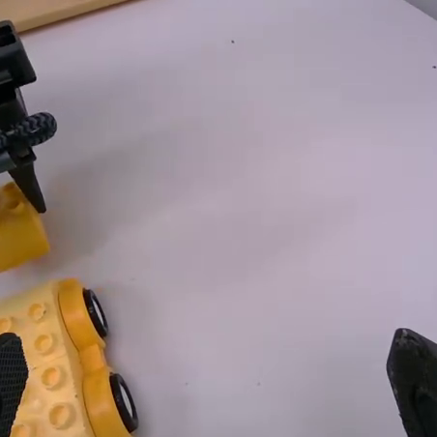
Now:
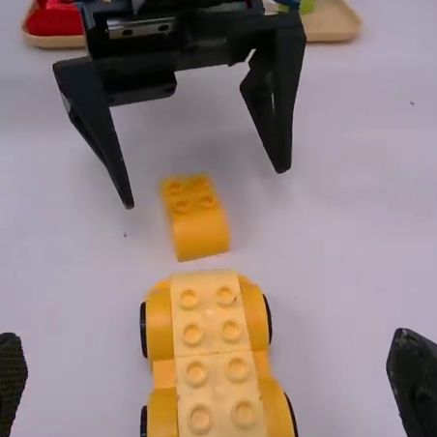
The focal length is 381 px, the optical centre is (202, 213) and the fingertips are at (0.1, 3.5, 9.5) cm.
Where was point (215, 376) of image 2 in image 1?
[33, 391]
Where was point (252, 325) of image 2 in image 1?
[75, 325]
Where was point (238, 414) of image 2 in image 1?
[54, 418]
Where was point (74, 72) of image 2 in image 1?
out of view
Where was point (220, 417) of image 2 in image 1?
[38, 426]
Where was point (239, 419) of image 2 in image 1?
[55, 422]
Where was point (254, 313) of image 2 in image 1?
[75, 314]
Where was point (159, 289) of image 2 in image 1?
out of view
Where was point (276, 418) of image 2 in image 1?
[99, 408]
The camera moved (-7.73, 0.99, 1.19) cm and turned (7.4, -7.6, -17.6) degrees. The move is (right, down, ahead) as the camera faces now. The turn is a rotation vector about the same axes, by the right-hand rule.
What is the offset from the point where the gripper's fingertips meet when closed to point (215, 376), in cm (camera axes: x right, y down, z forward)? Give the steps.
Match in image 1: (33, 391)
Lens distortion: small
With the camera's turn undone = (33, 391) rotated by (-7.4, 7.6, 17.6) degrees = (29, 388)
Parallax in x = 29 - 215 = -186 px
Pixels from centre = 29 - 202 = -173 px
Depth = (focal length * move right - pixels from centre * move ahead) / parallax = (381 * (-7.73) - (-173) * 1.19) / (-186) = (-2945.13 - (-205.87)) / (-186) = -2739.26 / (-186) = 14.7 cm
Right of the camera = (x - centre x) * depth / focal length = (215 - 202) * 14.7 / 381 = 0.5 cm
Down from the camera = (y - centre y) * depth / focal length = (376 - 213) * 14.7 / 381 = 6.3 cm
Offset = (right, down, depth) - fingertips = (0.5, 6.3, 14.7) - (0.1, 3.5, 9.5) = (0.4, 2.8, 5.2) cm
Would closing now pinch that exact spot? no
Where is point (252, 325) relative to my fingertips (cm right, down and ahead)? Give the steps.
Match in image 1: (75, 325)
Lens distortion: small
With the camera's turn undone = (75, 325) rotated by (-7.4, 7.6, 17.6) degrees = (90, 337)
Parallax in x = 90 - 252 = -162 px
Pixels from centre = 90 - 202 = -112 px
Depth = (focal length * move right - pixels from centre * move ahead) / parallax = (381 * (-7.73) - (-112) * 1.19) / (-162) = (-2945.13 - (-133.28)) / (-162) = -2811.85 / (-162) = 17.4 cm
Right of the camera = (x - centre x) * depth / focal length = (252 - 202) * 17.4 / 381 = 2.3 cm
Down from the camera = (y - centre y) * depth / focal length = (325 - 213) * 17.4 / 381 = 5.1 cm
Offset = (right, down, depth) - fingertips = (2.3, 5.1, 17.4) - (0.1, 3.5, 9.5) = (2.2, 1.6, 7.9) cm
Would closing now pinch that exact spot? no
